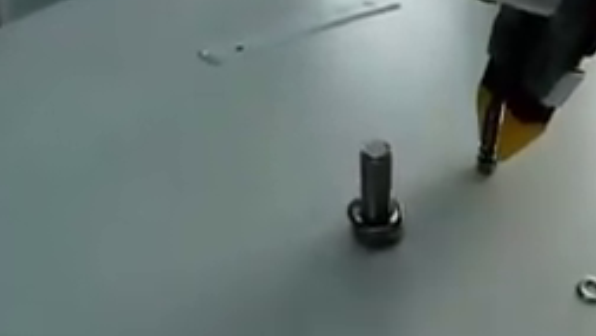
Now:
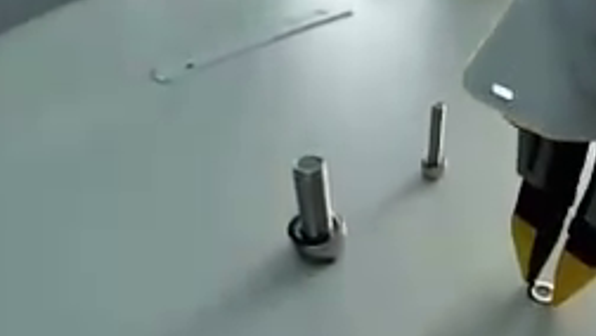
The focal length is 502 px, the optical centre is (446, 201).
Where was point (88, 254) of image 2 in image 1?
[137, 228]
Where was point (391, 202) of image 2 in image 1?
[445, 190]
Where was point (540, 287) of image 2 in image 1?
[590, 283]
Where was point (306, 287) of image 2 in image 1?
[364, 268]
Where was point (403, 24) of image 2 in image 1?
[452, 19]
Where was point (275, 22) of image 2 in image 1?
[324, 10]
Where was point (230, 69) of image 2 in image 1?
[279, 55]
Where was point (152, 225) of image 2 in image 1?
[204, 204]
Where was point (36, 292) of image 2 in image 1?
[82, 263]
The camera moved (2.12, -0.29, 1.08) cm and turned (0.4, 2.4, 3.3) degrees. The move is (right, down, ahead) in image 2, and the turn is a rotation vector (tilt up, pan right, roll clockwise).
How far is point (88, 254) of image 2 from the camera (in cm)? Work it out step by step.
In image 1: (137, 228)
Lens distortion: too large to triangulate
Depth by eye ≈ 28.1 cm
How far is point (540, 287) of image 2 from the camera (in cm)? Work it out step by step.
In image 1: (590, 283)
Lens distortion: small
Corrected for the turn = (590, 283) rotated by (-0.4, -2.4, -3.3) degrees = (572, 278)
Shift in x = 572 − 540 = 32 px
Pixels from centre = 572 − 446 = 126 px
Depth = (focal length × move right − pixels from centre × move ahead) / shift = (502 × 2.12 − 126 × 1.08) / 32 = (1064.24 − 136.08) / 32 = 928.16 / 32 = 29.0 cm
